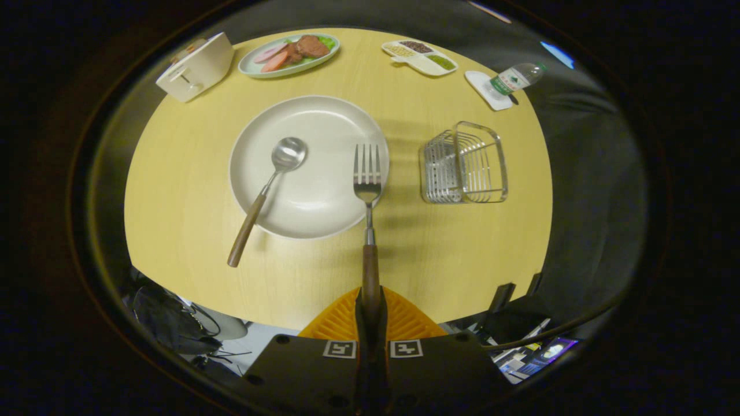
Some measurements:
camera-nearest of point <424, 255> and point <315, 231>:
point <315, 231>
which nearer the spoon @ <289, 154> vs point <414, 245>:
spoon @ <289, 154>
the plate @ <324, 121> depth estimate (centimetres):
22.8
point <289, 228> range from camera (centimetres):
21.6
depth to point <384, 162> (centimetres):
22.5
